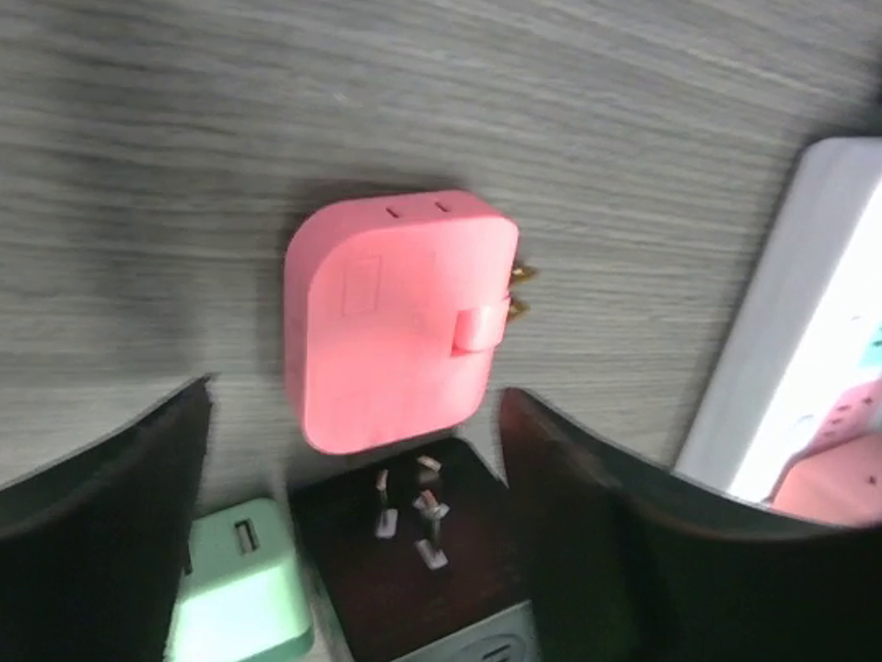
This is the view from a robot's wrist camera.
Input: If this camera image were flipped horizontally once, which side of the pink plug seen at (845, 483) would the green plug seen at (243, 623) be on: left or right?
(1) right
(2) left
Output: 1
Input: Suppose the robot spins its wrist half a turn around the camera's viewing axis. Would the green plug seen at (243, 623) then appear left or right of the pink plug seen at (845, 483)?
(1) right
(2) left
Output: 1
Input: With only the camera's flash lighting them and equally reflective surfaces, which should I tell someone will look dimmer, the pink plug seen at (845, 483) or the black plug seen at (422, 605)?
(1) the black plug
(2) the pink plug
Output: 2
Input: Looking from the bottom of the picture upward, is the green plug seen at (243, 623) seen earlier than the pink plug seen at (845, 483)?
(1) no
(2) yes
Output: 2
